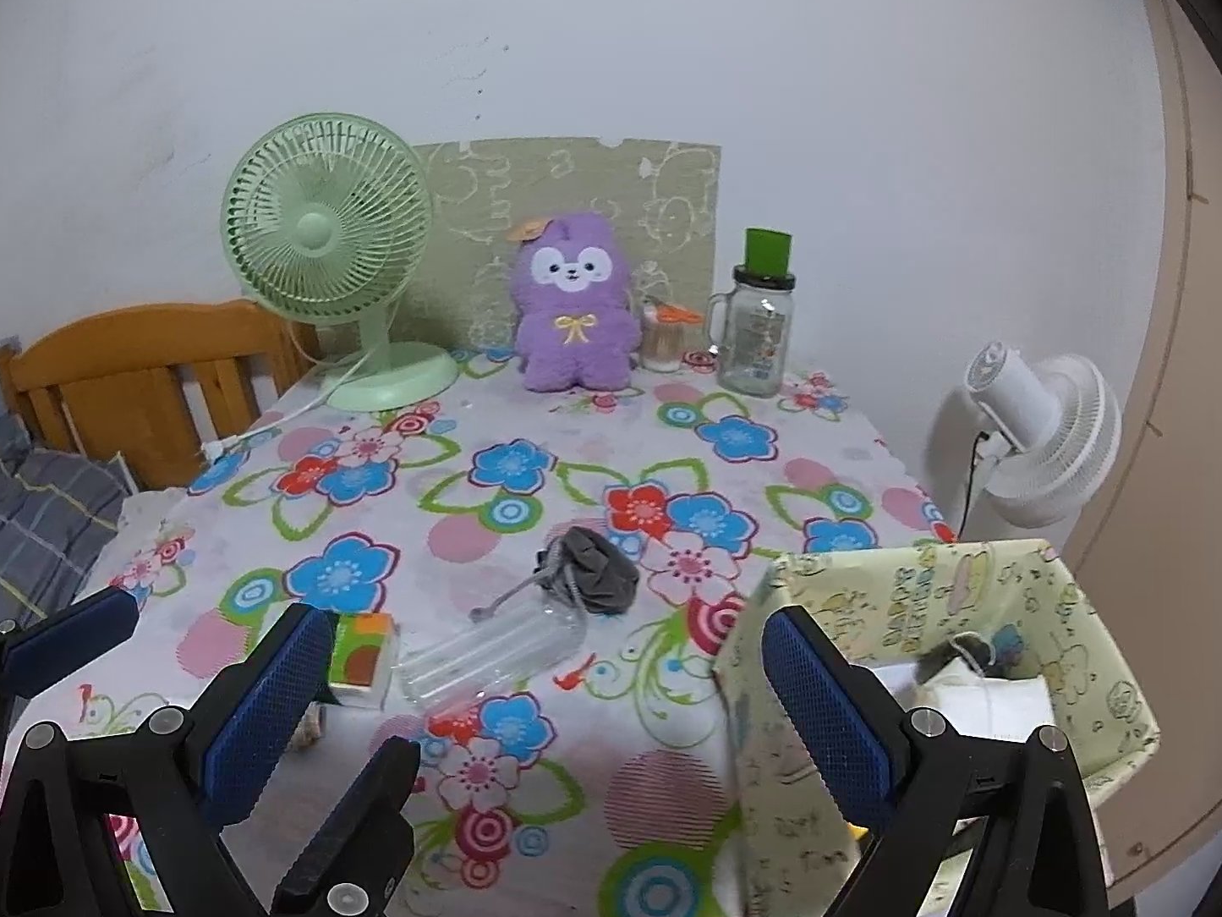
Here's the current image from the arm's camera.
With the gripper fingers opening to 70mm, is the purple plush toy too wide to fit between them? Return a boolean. True
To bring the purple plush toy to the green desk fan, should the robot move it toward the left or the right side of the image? Left
